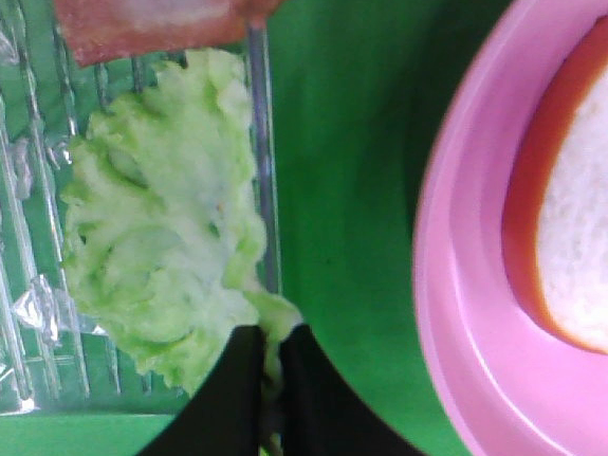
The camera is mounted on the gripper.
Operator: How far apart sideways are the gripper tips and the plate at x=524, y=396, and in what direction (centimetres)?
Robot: Should be 8.1 centimetres right.
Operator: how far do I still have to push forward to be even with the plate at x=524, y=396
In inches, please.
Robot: Roughly 1.3 inches.
